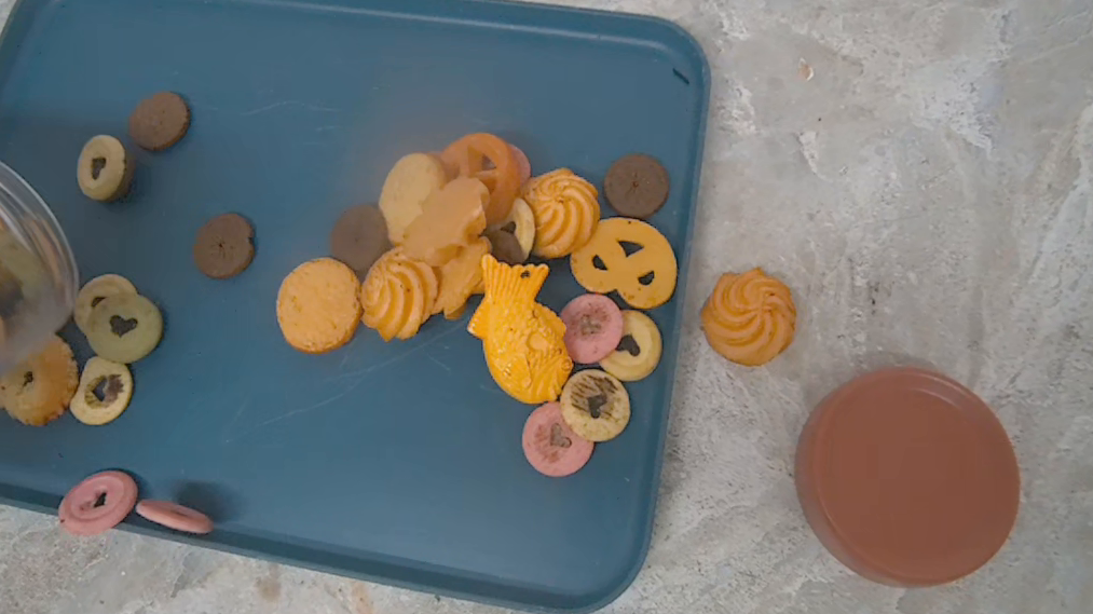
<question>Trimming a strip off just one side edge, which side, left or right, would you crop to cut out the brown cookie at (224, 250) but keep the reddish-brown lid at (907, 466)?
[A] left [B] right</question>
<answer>A</answer>
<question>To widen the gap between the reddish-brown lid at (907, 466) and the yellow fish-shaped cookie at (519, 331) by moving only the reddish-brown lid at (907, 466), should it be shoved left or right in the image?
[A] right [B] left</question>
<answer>A</answer>
